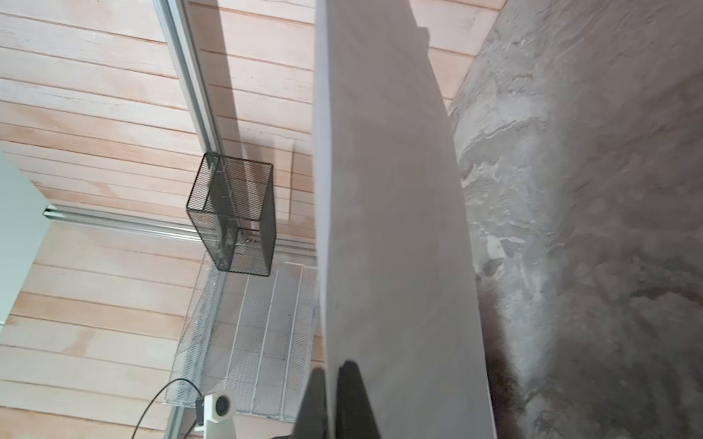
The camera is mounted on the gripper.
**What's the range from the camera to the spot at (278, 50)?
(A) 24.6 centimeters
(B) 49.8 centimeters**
B

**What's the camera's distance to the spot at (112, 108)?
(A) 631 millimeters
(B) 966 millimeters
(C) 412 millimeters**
A

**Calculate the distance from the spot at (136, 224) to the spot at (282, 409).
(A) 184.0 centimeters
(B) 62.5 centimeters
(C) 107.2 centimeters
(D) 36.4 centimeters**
B

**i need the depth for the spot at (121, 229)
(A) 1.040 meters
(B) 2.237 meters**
A

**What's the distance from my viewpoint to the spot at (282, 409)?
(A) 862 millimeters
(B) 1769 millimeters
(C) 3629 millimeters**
A

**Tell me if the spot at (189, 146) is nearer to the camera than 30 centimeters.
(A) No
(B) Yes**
A

